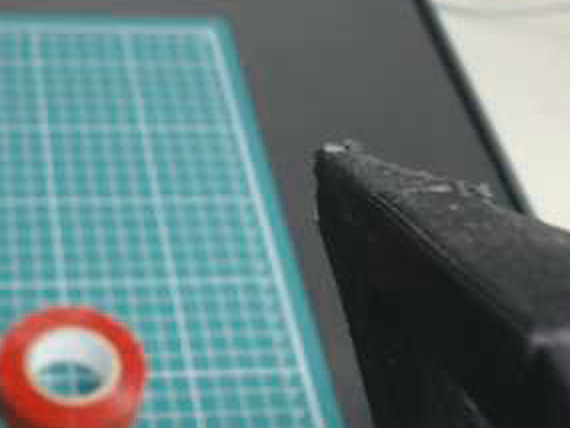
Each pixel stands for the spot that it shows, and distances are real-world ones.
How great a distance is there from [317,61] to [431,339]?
583 mm

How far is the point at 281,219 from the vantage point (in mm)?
613

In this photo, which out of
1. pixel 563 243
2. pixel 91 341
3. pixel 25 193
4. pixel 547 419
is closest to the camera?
pixel 547 419

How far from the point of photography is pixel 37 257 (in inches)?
22.20

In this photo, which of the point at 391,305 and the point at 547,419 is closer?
the point at 547,419

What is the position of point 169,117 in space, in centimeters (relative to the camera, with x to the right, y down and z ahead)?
(-5.9, -4.9, 64.5)

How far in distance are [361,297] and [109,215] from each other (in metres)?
0.447

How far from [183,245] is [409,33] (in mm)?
227

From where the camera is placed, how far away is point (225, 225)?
1.973 ft

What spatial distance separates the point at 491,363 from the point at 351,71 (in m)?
0.599

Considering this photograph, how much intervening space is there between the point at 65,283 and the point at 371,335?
422 millimetres

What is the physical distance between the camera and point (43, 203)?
1.924 feet

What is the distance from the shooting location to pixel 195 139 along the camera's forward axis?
25.13 inches

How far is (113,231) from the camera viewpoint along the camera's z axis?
0.583 meters

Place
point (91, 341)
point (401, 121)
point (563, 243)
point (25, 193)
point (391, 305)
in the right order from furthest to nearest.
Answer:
point (401, 121) > point (25, 193) > point (91, 341) > point (391, 305) > point (563, 243)

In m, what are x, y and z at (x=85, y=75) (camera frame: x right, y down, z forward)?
(-0.104, -0.072, 0.654)

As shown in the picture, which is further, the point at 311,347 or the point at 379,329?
the point at 311,347

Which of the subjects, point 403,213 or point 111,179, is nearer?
point 403,213

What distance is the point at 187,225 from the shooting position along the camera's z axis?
1.956 ft

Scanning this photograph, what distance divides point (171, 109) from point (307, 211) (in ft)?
0.300

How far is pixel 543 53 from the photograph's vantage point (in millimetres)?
2117

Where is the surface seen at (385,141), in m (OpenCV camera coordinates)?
(0.052, -0.038, 0.668)

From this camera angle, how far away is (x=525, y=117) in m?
1.991
